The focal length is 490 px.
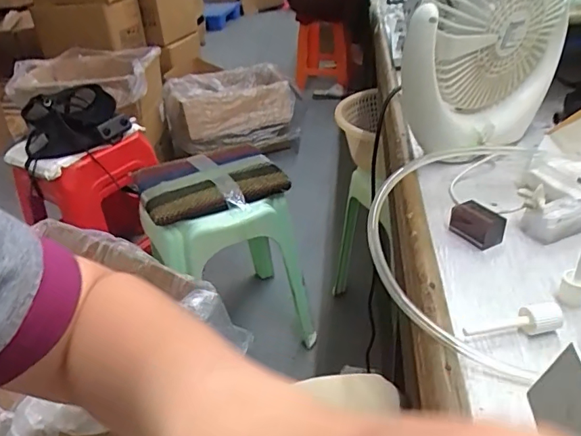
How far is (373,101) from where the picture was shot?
1.190 metres

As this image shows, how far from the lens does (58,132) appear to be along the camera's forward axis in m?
1.265

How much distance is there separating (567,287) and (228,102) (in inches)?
73.37

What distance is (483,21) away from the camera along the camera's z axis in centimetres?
46.6

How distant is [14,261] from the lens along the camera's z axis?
0.222 meters

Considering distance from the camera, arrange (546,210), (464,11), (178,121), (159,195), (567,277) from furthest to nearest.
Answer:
(178,121)
(159,195)
(464,11)
(546,210)
(567,277)

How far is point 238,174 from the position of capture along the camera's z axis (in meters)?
1.074

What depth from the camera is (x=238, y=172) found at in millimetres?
1077

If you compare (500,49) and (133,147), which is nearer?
(500,49)

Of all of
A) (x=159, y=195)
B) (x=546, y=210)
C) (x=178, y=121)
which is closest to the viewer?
(x=546, y=210)

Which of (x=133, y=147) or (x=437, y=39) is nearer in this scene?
(x=437, y=39)

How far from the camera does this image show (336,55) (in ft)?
8.901

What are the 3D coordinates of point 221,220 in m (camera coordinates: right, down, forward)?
(-0.141, 0.005, 0.997)

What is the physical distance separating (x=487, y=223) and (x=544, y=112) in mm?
288

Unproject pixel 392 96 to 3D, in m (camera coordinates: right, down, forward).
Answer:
(0.144, -0.171, 0.696)

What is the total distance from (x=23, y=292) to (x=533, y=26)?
518mm

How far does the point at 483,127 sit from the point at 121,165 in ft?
3.242

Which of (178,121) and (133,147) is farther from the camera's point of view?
(178,121)

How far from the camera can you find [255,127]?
2.030m

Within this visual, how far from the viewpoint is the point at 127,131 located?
1308 millimetres

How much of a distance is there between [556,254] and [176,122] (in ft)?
6.334

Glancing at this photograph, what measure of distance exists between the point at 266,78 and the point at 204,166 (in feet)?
3.450

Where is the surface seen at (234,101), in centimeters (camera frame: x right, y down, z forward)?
(-23.8, -49.2, 206.3)
